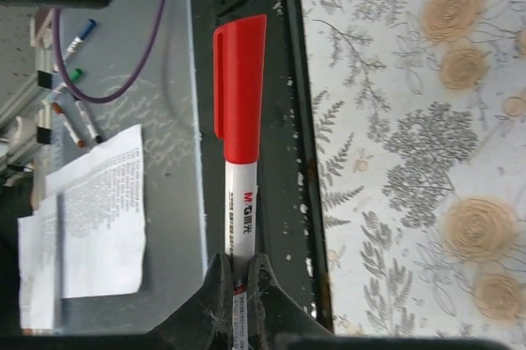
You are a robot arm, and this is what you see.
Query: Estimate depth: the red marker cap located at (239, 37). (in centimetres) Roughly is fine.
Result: 11 cm
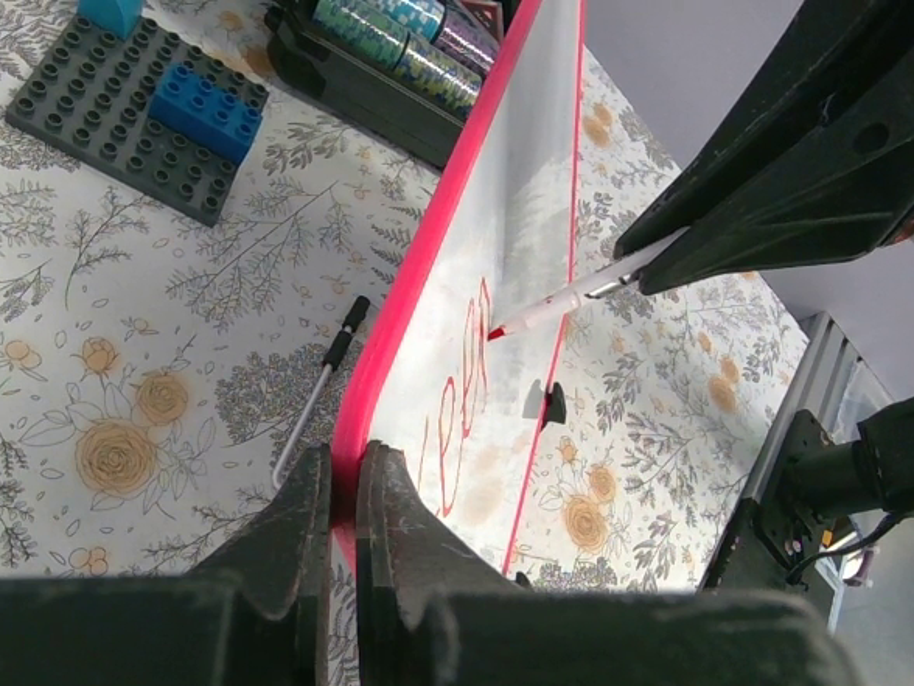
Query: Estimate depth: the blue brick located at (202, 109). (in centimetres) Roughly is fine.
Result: 41 cm
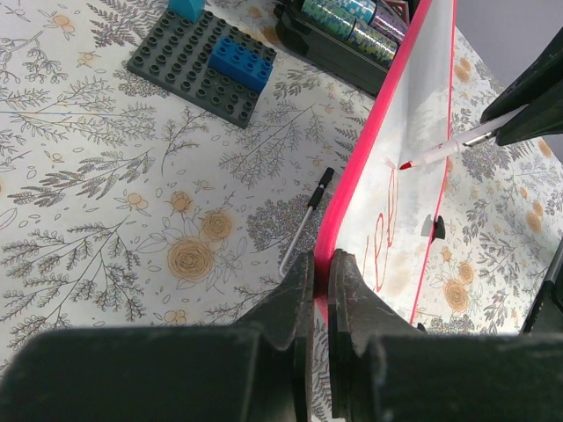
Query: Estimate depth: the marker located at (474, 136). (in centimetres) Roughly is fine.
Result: 22 cm
